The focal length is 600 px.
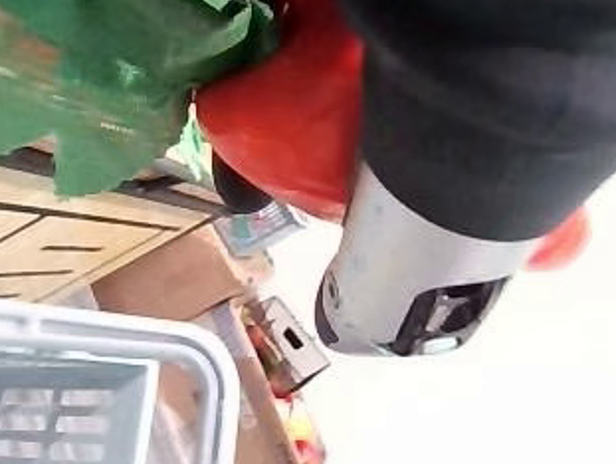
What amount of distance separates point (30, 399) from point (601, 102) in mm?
393

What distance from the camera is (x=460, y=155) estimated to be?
0.084 metres

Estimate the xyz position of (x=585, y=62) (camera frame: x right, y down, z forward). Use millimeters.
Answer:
(32, -20, 68)

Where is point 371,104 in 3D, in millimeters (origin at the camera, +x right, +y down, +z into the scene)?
(10, -20, 92)

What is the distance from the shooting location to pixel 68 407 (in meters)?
0.376

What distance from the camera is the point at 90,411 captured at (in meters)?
0.370

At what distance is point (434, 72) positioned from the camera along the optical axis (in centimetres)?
7.4

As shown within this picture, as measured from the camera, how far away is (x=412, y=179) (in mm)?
93

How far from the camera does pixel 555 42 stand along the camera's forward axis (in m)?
0.067

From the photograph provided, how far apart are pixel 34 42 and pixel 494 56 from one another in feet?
0.290

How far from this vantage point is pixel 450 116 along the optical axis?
78 mm

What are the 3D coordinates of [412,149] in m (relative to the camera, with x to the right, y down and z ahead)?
(0.016, -0.012, 0.088)

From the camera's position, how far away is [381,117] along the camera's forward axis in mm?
89

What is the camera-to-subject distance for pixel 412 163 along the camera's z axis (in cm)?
9.0
